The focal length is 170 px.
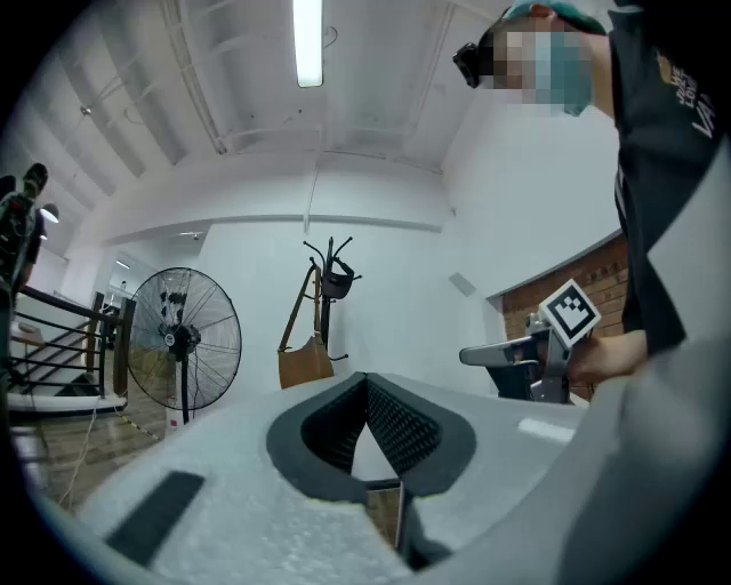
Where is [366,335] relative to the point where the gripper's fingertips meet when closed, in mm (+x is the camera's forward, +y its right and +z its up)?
(1086, -15, -258)

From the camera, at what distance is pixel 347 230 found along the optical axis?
1.43m

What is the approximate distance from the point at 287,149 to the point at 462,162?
2.04 m

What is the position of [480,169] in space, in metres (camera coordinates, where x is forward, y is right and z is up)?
(1.237, 1.052, 1.135)

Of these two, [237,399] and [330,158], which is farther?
[330,158]

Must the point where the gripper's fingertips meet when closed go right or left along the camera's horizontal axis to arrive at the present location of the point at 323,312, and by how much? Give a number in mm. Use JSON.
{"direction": "left", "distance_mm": 244}

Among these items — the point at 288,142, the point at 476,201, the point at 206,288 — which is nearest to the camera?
the point at 206,288

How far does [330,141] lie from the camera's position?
5.358 feet

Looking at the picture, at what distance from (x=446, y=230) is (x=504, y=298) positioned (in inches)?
32.90

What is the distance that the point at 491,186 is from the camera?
1.14m

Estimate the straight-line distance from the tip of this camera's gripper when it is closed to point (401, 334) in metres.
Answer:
1.17

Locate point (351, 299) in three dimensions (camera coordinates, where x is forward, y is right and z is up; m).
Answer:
(1.260, -0.117, -0.063)

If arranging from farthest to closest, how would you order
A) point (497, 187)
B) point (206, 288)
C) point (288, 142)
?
point (288, 142), point (497, 187), point (206, 288)

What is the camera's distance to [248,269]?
1.23m

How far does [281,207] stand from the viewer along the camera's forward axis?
4.549 ft

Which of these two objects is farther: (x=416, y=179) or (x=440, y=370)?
(x=416, y=179)

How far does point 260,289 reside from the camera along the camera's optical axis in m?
1.20

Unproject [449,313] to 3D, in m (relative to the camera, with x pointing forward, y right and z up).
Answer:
(1.317, 0.668, -0.181)

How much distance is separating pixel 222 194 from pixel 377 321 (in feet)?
6.76

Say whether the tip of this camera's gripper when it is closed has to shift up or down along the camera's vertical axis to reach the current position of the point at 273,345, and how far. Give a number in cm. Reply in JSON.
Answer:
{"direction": "down", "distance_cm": 32.9}

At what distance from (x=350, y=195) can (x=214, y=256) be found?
1.36 meters

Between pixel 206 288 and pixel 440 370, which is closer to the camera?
pixel 206 288

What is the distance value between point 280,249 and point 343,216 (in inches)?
23.68

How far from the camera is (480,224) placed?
50.98 inches

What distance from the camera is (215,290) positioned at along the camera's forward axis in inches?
30.53

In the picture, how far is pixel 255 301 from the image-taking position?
1170mm

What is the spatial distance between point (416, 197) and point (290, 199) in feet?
4.05
